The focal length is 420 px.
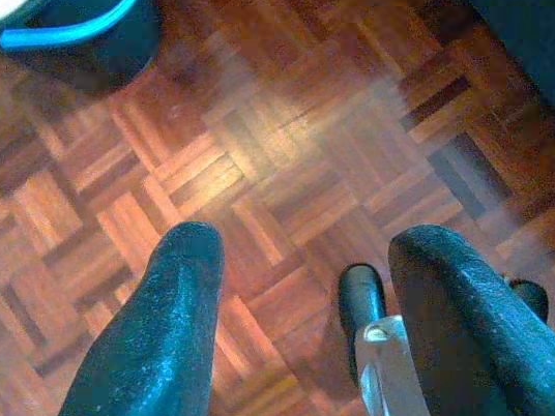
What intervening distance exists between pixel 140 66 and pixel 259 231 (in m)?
0.335

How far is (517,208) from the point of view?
25.08 inches

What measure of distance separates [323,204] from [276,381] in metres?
0.292

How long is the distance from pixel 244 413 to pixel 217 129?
0.463 metres

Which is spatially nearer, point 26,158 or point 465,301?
point 465,301

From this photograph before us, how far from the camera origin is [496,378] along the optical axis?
5.9cm

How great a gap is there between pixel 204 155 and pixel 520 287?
0.532 metres

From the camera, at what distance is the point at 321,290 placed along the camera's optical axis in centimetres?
65.9

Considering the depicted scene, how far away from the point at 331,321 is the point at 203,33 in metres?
0.518

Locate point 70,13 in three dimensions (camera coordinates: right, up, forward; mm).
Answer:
(-220, 207, 447)

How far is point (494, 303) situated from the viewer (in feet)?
0.215

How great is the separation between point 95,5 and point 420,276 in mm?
503

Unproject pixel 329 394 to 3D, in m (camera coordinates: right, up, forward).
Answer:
(0.082, -0.295, 0.648)

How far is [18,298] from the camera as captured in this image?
70.9 cm

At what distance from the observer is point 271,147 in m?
0.682

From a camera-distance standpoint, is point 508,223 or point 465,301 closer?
point 465,301

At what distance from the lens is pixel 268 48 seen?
69.1cm

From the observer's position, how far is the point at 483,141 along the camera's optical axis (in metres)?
0.649

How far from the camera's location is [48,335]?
2.298ft

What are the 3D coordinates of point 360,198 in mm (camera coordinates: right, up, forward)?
(131, 15, 661)

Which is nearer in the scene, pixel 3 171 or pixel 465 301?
pixel 465 301
